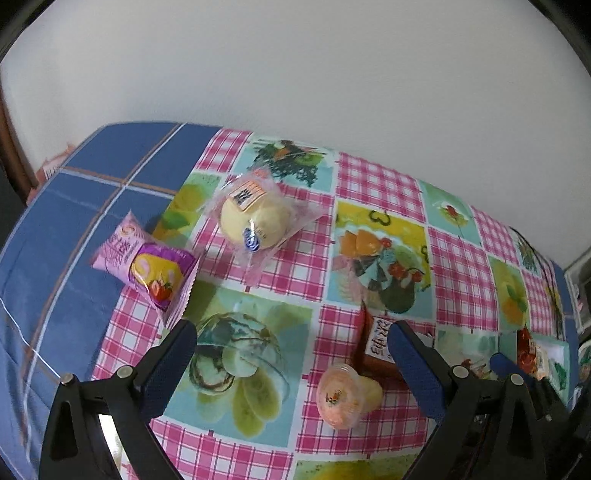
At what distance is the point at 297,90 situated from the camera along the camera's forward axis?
0.273 meters

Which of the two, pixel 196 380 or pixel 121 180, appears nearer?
pixel 196 380

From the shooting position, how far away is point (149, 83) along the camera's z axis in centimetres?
27.5

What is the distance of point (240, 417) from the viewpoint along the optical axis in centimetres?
12.8

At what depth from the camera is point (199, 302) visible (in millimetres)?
172

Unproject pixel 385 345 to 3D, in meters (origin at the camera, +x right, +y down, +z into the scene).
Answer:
(0.068, 0.077, 0.153)

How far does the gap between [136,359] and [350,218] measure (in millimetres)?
241

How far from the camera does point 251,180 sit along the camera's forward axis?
186 millimetres

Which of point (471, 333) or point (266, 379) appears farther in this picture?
point (471, 333)

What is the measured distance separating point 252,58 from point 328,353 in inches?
14.11

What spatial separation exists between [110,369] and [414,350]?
0.686 feet

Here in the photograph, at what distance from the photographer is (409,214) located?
0.265m

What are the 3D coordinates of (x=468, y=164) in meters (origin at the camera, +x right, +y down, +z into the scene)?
(0.276, -0.126, 0.286)

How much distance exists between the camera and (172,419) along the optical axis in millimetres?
115

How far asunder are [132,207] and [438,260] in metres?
0.351

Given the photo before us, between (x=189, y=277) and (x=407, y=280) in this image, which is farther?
(x=407, y=280)

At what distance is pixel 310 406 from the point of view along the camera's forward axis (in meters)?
0.141

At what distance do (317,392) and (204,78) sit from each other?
0.406 metres

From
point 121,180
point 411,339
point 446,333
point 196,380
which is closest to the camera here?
point 411,339

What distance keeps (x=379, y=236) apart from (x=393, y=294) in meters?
0.064

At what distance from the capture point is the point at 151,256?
5.65 inches

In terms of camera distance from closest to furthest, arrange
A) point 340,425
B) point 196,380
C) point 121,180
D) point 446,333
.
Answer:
1. point 340,425
2. point 196,380
3. point 446,333
4. point 121,180

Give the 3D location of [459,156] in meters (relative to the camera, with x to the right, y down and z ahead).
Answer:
(0.254, -0.134, 0.282)
